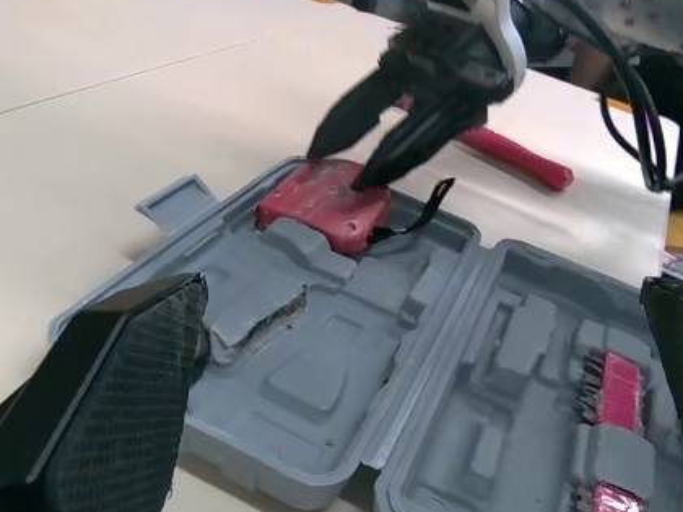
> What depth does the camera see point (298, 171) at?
35.3 centimetres
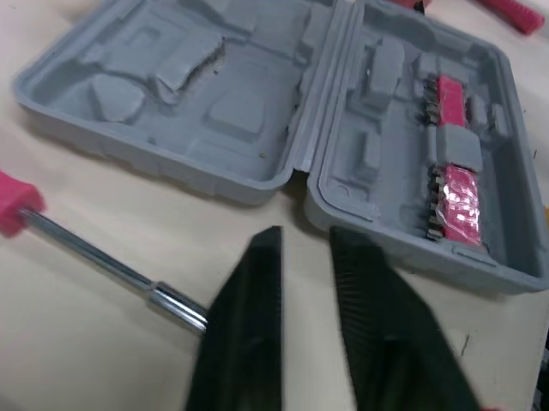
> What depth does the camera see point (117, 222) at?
13.7 centimetres
